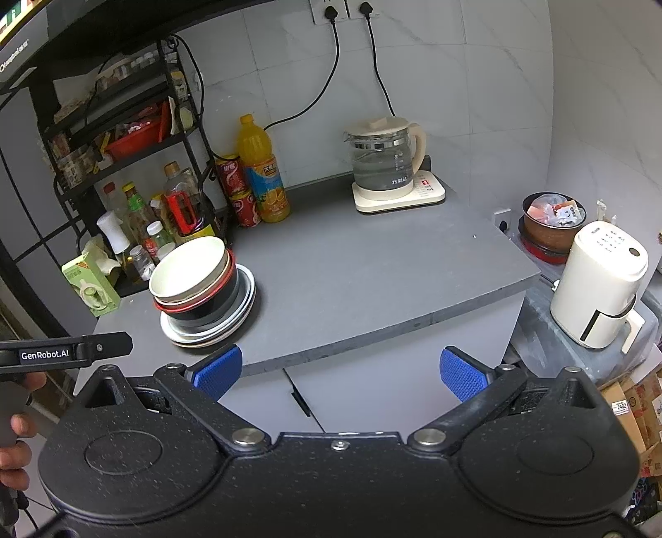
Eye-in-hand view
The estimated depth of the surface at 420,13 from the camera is 565 mm.
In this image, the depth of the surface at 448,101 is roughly 737 mm.
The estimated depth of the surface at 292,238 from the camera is 697 mm.
